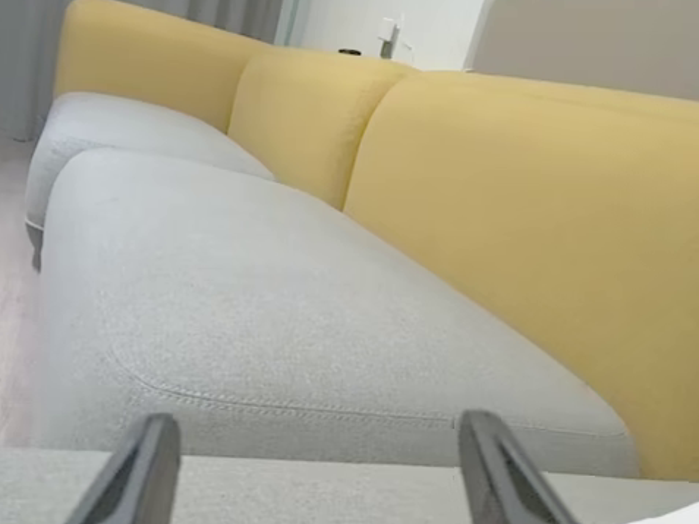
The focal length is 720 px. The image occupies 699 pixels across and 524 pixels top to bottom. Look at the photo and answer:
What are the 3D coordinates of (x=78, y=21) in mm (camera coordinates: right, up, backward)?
(-912, 803, -2512)

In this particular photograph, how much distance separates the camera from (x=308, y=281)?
77.0 centimetres

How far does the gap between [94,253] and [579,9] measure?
119.8cm

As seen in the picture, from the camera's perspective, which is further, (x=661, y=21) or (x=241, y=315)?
(x=661, y=21)

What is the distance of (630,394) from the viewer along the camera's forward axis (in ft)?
2.627

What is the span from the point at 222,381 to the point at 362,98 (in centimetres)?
122.5

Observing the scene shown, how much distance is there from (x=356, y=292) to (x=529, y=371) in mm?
200

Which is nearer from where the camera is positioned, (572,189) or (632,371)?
(632,371)

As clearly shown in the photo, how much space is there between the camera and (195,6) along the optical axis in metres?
3.357

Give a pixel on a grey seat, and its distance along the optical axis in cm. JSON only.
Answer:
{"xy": [254, 302], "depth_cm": 67.1}

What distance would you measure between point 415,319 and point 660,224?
305 mm

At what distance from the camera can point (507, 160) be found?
112.6 cm

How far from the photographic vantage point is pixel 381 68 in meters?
1.742

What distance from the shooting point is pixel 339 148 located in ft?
5.562

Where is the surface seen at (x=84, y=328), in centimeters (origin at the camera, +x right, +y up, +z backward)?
(-23.1, -5.8, -61.4)

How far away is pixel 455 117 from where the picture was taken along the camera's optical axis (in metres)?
1.306

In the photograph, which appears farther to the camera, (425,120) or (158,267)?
(425,120)

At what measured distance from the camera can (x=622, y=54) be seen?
1434 mm
